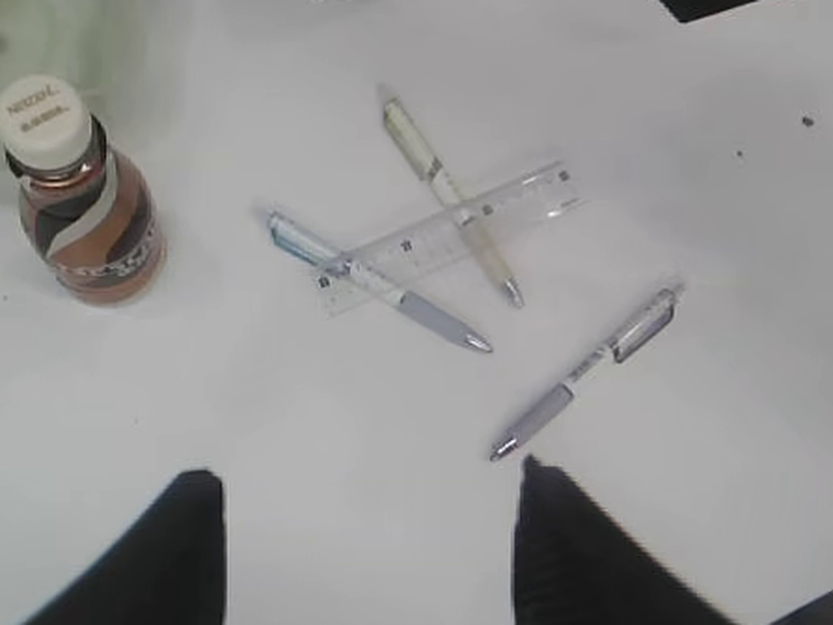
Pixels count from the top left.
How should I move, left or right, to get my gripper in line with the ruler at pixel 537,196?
Right
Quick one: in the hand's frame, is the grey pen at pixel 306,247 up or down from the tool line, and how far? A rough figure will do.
8 cm down
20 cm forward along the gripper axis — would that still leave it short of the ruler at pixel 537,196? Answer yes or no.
Yes
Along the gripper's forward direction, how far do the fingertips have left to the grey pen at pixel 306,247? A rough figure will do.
37 cm
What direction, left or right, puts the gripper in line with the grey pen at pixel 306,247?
Left
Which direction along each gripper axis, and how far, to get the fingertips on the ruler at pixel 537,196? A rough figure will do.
10 cm right, 6 cm down and 40 cm forward
